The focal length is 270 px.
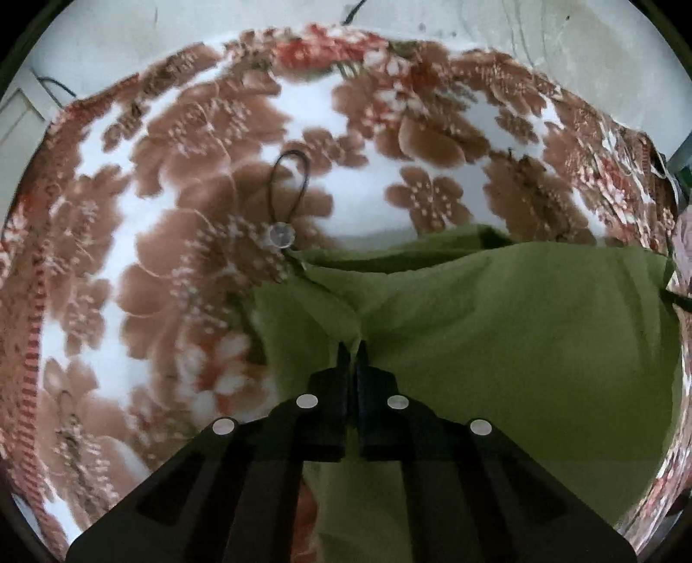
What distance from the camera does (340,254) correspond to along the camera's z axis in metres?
0.175

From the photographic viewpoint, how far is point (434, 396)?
0.132 meters

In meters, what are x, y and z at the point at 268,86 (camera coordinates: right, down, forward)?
(-0.106, -0.257, 0.261)

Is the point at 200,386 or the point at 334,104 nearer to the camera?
the point at 200,386

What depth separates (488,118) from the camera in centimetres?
30.4

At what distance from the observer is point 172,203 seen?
20.4 cm

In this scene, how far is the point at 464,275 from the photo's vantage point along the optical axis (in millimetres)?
147

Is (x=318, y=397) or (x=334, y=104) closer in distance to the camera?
(x=318, y=397)

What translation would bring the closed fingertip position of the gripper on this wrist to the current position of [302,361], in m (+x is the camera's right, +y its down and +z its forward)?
(-0.028, 0.009, 0.018)

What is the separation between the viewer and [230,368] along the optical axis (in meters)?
0.163

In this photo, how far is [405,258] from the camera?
16.5 centimetres

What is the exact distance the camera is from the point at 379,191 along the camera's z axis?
0.762ft

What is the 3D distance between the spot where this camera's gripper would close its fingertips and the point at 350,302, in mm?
34

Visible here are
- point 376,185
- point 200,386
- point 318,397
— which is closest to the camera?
point 318,397

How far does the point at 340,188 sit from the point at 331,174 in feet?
0.062

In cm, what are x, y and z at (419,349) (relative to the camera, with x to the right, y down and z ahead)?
(3.8, 3.5, 14.2)

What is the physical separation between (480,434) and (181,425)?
7.38 inches

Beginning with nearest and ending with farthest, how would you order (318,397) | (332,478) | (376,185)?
(318,397) → (332,478) → (376,185)

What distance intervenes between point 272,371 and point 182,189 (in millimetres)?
193

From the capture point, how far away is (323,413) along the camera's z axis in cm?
7.4

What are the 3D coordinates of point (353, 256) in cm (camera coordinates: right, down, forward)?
(0.2, -1.9, 17.1)

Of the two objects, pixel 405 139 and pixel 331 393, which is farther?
pixel 405 139

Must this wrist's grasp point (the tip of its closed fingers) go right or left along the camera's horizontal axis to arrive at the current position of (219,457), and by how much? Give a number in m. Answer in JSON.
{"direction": "left", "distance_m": 0.033}

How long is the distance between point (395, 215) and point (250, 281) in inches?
5.21

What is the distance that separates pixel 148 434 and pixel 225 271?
146mm

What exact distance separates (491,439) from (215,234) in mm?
223

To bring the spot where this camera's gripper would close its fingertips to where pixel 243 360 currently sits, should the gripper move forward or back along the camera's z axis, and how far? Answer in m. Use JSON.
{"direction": "forward", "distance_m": 0.035}
